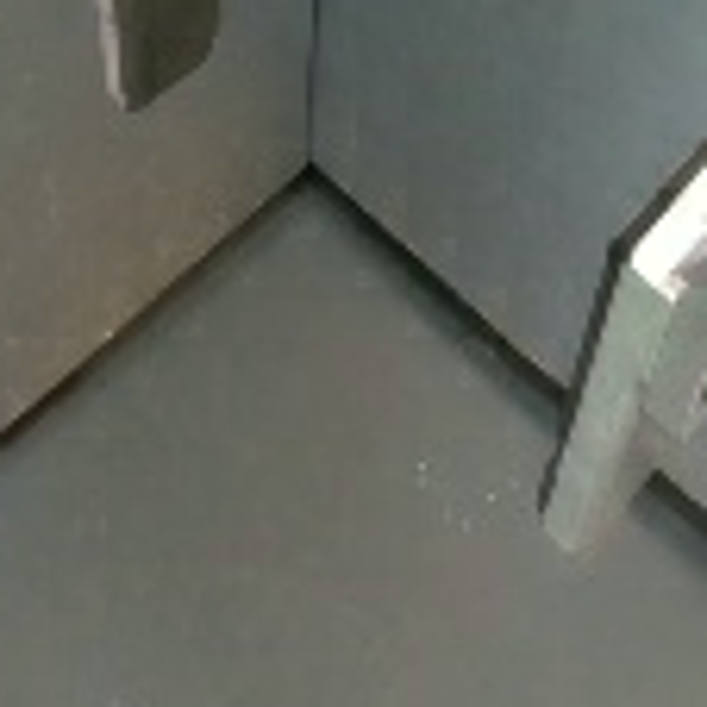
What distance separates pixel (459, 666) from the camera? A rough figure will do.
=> Roughly 310 mm.
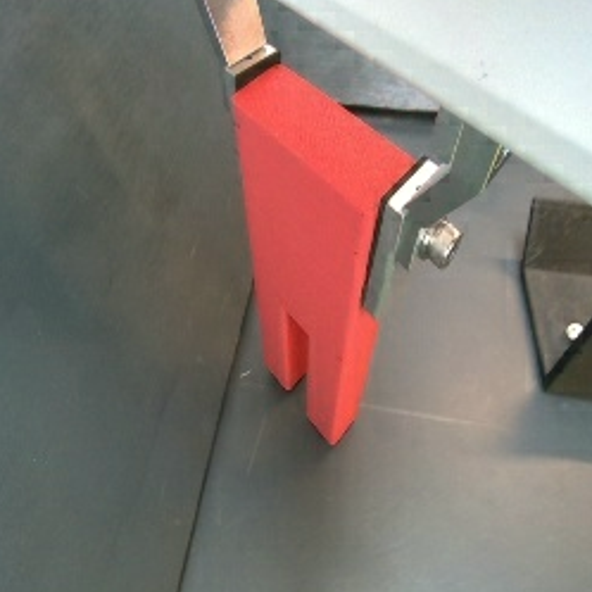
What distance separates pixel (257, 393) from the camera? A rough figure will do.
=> Roughly 252 mm.
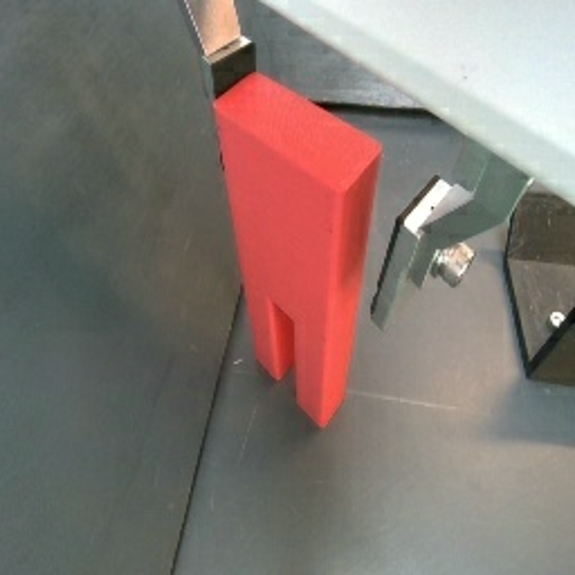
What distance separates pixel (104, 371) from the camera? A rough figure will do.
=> Roughly 187 mm.
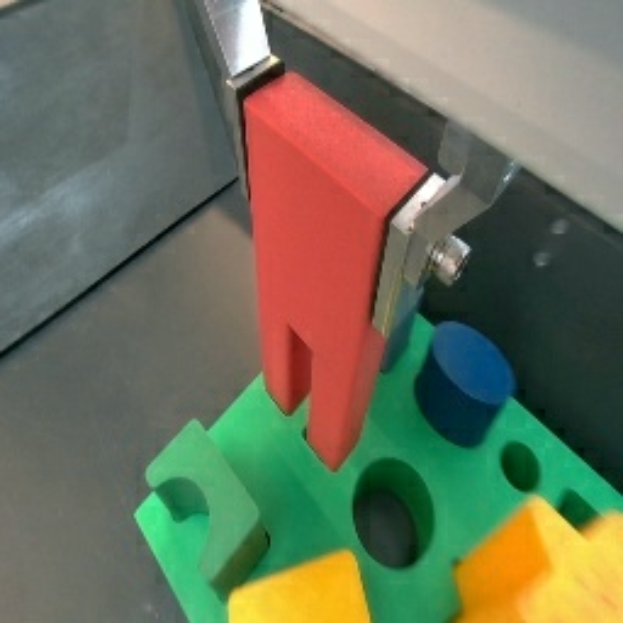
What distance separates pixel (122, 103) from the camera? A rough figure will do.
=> Roughly 403 mm.
